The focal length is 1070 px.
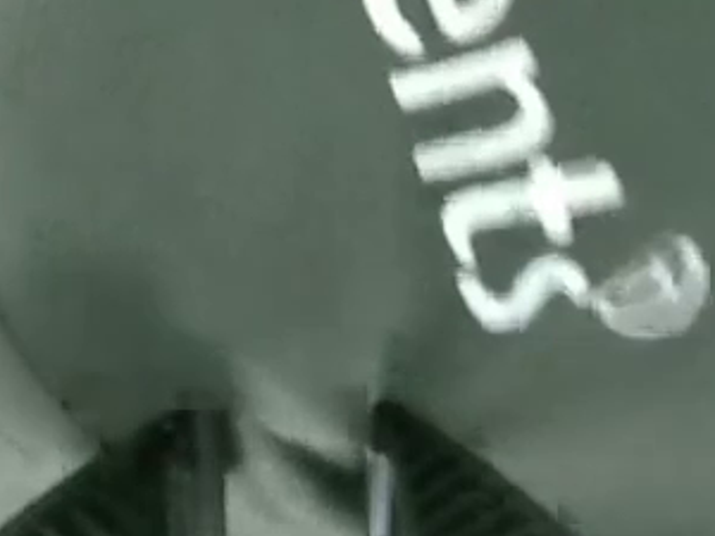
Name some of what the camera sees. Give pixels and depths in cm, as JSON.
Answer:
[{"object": "olive shirt", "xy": [246, 115], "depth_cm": 10.4}]

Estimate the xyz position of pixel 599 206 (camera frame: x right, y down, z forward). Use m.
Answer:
(0.024, -0.006, 0.109)

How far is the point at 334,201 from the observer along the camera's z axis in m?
0.107

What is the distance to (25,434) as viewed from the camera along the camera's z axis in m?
0.115

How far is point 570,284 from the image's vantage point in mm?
112

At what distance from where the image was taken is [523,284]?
0.112 meters

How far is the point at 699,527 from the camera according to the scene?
0.405 ft

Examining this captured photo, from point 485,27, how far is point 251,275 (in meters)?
0.033

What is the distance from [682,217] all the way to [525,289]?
0.017 meters

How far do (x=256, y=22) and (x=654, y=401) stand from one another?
0.058 m

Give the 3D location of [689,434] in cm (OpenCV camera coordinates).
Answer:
(3.6, 1.8, 11.9)

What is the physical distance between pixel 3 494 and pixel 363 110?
0.058 meters

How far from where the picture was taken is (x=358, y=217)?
0.108m

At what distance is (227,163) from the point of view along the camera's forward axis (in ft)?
0.347

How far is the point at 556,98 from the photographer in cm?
10.5
